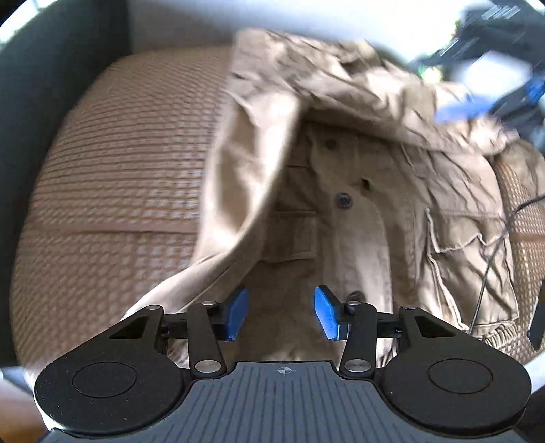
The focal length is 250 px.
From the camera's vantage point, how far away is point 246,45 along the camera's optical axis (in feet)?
1.165

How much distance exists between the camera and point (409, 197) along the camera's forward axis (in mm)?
305

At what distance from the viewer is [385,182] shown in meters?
0.312

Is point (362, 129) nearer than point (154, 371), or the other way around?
point (154, 371)

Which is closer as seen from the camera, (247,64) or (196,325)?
(196,325)

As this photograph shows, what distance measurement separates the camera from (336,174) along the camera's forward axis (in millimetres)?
306

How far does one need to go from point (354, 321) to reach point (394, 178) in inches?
11.32

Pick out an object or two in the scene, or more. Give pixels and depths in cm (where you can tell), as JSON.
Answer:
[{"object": "woven mat", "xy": [112, 190]}, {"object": "jacket", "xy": [368, 190], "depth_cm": 30.3}]

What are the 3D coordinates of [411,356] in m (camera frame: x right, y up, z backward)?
(0.037, -0.035, -0.056)

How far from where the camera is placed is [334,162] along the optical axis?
315 mm

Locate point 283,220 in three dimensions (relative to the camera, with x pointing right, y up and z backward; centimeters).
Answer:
(0.7, 1.0, -27.7)

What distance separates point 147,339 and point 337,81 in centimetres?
37.2

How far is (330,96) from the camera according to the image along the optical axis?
306mm

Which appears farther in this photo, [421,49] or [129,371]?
[421,49]

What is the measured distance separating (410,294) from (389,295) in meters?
0.052

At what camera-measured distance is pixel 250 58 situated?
33.8cm

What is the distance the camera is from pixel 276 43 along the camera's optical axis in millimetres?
357

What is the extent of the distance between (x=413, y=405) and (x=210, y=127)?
0.353m
